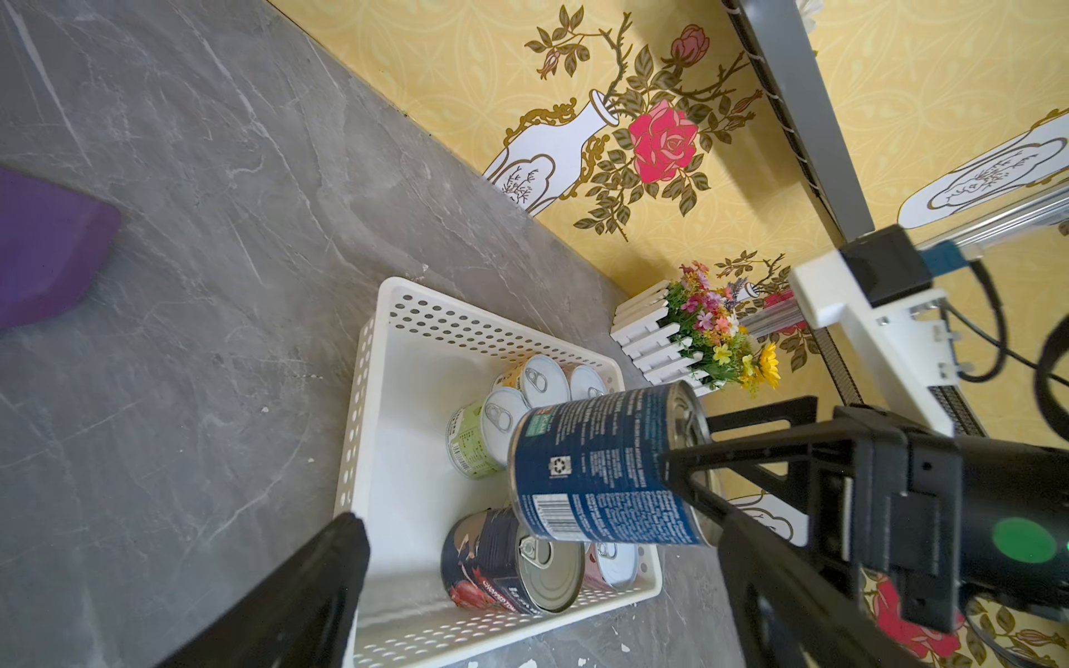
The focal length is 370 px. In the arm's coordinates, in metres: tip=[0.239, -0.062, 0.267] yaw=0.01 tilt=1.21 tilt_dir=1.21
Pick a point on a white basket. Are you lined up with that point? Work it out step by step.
White basket: at (366, 404)
Where the gripper would land if it went straight down: (268, 572)
Offset right in the image ≈ 0.010 m
Offset up in the image ≈ 0.092 m
Image right, in the arm's axes = (cos(yaw), sin(yaw)) = (cos(0.01), sin(0.01)) = (1.000, 0.010)
Image up, in the arm's axes = (-sin(yaw), cos(yaw)) = (-0.010, 1.000)
Move = offset right × image right + offset up × image up = 0.010 × (1.000, 0.010) + 0.092 × (-0.010, 1.000) = (0.009, 0.092) m
New position = tip + move = (0.239, -0.062) + (0.009, 0.092) = (0.248, 0.030) m
Distance to move = √(0.009² + 0.092²) = 0.092 m
Lined up (within 0.02 m)? 0.092 ≥ 0.02, so no
